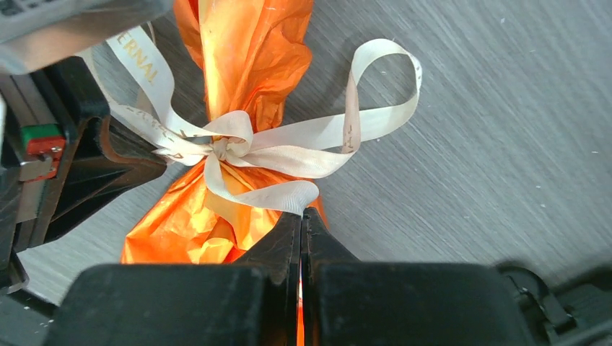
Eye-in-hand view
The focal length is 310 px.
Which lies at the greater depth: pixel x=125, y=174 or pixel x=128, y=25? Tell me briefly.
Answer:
Pixel x=125, y=174 is more distant.
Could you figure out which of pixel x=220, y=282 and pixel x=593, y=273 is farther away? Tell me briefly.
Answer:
That would be pixel x=593, y=273.
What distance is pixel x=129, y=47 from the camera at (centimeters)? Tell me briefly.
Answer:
Roughly 21.0cm.
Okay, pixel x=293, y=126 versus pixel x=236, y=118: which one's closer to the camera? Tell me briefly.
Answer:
Pixel x=236, y=118 is closest.
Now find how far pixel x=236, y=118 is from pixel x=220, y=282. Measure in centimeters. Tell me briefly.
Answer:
Close to 16.1cm.
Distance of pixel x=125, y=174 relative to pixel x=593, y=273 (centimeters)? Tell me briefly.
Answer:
roughly 44.1cm
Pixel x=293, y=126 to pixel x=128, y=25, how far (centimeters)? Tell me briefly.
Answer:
It comes to 17.3cm.
